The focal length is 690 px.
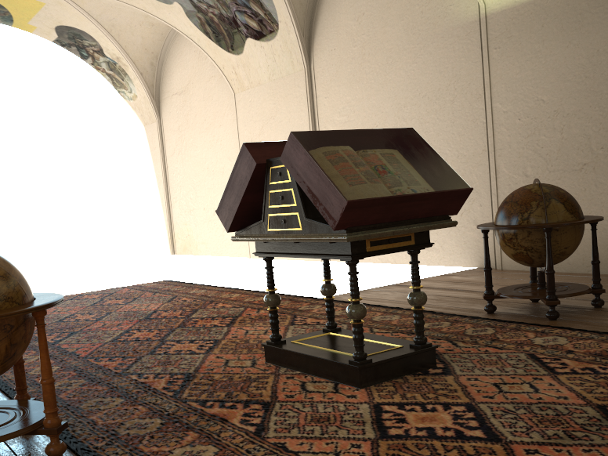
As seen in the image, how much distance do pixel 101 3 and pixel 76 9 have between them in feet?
2.41

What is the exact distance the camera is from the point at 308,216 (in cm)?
532

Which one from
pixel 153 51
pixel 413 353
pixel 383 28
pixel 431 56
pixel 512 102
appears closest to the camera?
pixel 413 353

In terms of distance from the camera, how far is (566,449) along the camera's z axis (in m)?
3.74

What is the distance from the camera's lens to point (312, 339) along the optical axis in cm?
620

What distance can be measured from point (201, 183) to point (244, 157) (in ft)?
46.7

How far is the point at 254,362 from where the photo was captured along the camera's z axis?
20.5 feet

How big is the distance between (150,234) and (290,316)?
15.2 m

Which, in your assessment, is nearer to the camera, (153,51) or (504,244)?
(504,244)

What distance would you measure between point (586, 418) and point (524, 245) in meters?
3.39

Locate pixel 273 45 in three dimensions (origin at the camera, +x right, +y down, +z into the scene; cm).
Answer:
(-68, -404, 1555)

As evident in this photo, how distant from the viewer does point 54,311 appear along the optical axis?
35.4 ft

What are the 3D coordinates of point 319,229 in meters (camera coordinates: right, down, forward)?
(0.11, 0.02, 5.18)

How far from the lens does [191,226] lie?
20572 millimetres

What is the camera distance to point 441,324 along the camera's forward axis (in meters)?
7.27

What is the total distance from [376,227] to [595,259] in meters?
3.62

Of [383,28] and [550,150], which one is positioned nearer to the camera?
[550,150]

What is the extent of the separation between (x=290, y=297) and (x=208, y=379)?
4.40 metres

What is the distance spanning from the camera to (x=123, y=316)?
9.60m

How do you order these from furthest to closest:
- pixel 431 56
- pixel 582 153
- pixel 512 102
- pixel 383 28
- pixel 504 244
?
pixel 383 28 → pixel 431 56 → pixel 512 102 → pixel 582 153 → pixel 504 244

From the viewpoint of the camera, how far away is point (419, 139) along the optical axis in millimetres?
5785

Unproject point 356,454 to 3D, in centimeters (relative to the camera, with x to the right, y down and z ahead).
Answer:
(29, 127, 388)
